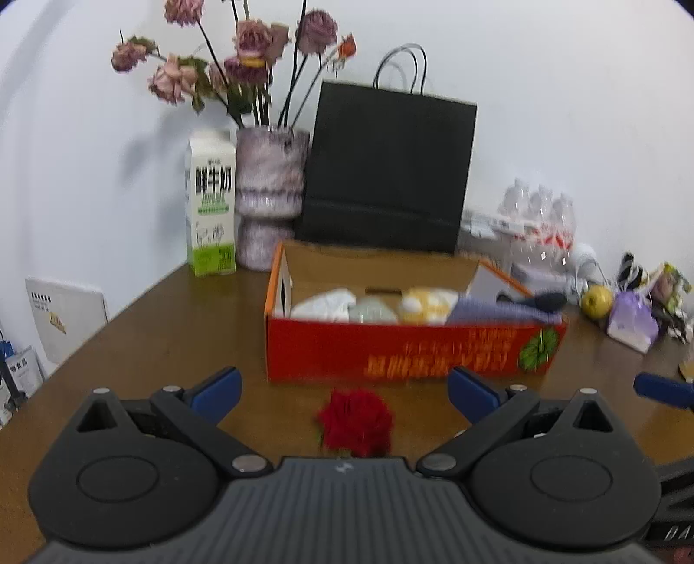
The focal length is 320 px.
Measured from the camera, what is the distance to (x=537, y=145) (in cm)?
53.8

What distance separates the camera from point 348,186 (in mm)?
485

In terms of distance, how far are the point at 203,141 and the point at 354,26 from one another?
1.195 ft

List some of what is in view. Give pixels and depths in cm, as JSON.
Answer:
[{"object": "red flower", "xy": [355, 423], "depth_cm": 20.9}]

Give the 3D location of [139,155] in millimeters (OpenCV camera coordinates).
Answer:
(-456, -295, 565)

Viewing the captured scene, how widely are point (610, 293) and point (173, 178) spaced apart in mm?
916

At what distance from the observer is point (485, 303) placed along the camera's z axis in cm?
27.0

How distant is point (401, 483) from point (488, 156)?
646 mm

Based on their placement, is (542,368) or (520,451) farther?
(542,368)

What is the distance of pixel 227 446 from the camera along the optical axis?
0.065 m

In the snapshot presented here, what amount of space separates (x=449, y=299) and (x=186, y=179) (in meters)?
0.420

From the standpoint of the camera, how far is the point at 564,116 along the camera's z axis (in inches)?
19.89

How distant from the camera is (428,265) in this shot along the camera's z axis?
1.619 feet

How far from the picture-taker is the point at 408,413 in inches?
10.26

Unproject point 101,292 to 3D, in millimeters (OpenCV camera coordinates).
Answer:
(-656, 8, 690)

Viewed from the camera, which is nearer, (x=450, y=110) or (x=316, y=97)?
(x=450, y=110)

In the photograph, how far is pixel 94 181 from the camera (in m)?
0.582
